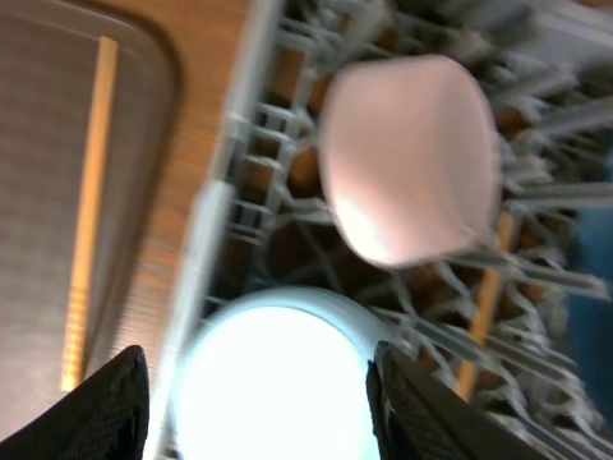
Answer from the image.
Counting only the direction the gripper points, the thin wooden chopstick @ (109, 49) is ahead of the jaw tips by 23 centimetres.
Right now, the dishwasher rack @ (577, 113) is 30 centimetres from the gripper tips.
Getting the TCP in line with the thin wooden chopstick @ (109, 49) takes 10 centimetres left and 7 centimetres up.
